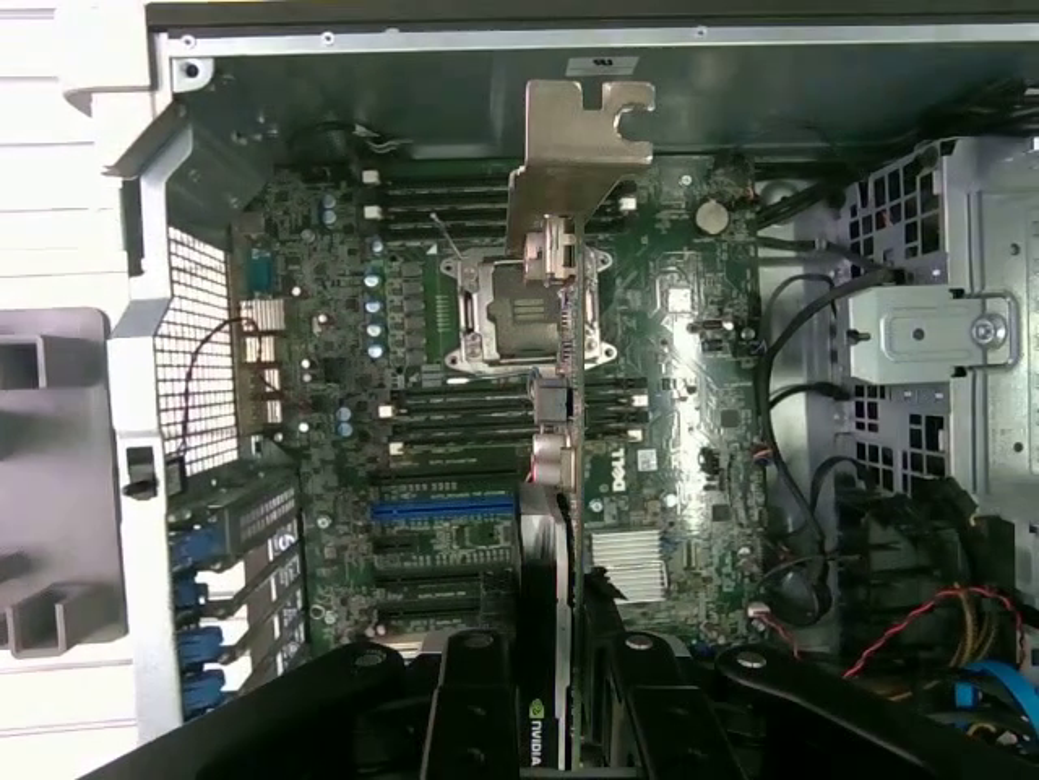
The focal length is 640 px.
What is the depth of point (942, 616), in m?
0.324
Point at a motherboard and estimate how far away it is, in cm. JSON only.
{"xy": [416, 340], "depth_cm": 37.9}
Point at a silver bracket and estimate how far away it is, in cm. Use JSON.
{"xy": [914, 333], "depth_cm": 31.5}
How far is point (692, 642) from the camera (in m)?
0.398
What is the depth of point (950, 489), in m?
0.321
